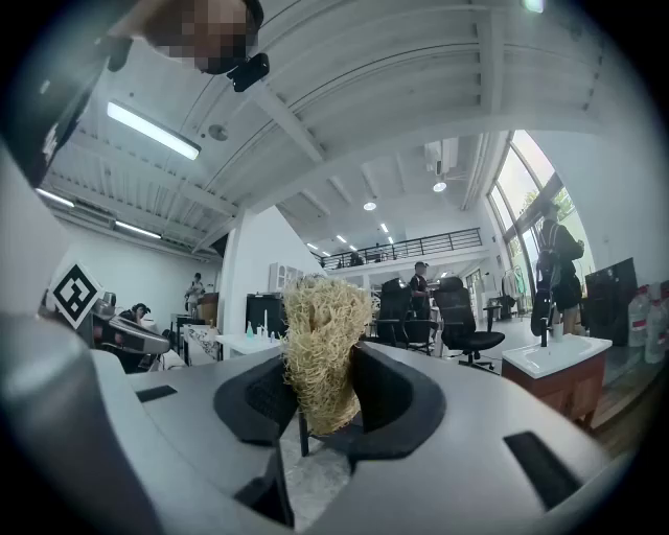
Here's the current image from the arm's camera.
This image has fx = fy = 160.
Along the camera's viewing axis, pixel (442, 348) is 1.91 m out.
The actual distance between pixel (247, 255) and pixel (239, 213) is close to 0.77 m.
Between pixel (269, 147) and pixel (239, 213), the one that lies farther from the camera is pixel (239, 213).
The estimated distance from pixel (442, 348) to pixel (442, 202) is 5.88 m.
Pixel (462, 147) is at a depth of 3.17 m.
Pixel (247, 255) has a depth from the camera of 2.32 m.
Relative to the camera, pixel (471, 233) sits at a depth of 4.78 m.
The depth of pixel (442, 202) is 5.42 m.
